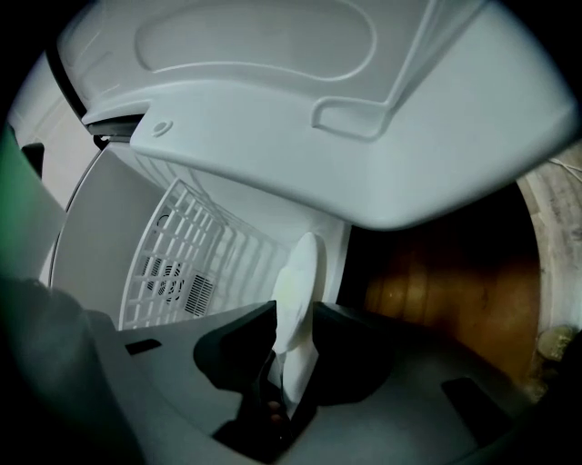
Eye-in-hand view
* **range to the spot at pixel (262, 281):** 11.5 inches
* **est. distance the spot at pixel (213, 233) to the spot at pixel (185, 306):** 7.4 inches
* **viewer distance to the spot at pixel (241, 251):** 11.9 inches
* **spatial distance the spot at pixel (241, 251) to the spot at pixel (262, 281):** 3.3 inches
* **the spot at pixel (226, 262) distance from lens:** 11.4 inches
* **distance camera to the spot at pixel (269, 263):** 11.9 inches
